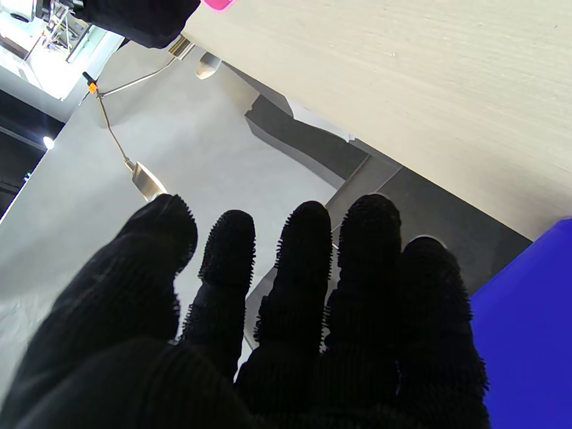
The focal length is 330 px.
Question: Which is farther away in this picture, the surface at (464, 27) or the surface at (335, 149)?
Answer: surface at (335, 149)

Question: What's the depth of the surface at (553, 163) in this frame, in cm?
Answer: 23.2

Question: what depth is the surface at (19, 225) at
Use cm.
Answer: 94.6

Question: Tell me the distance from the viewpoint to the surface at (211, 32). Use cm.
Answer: 59.1

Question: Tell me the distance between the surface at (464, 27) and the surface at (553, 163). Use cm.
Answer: 11.5

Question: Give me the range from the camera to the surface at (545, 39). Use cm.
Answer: 15.8

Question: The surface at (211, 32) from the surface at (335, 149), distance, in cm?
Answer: 31.4

